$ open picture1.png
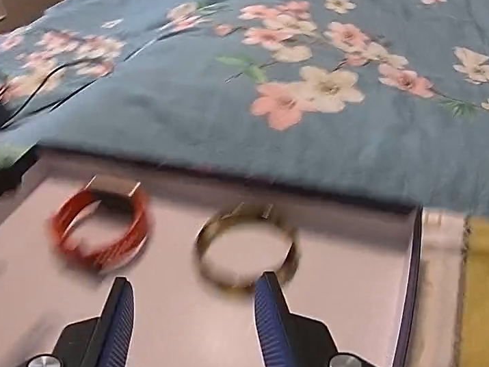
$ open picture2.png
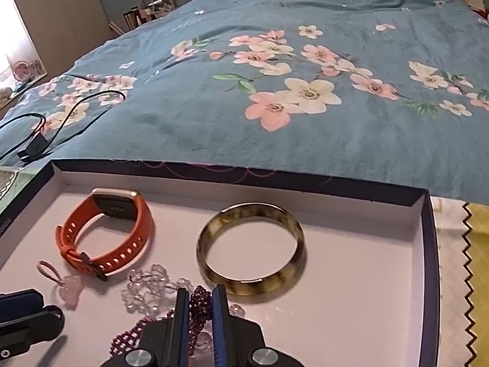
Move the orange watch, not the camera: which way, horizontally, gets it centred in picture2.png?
right
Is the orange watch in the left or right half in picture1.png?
left
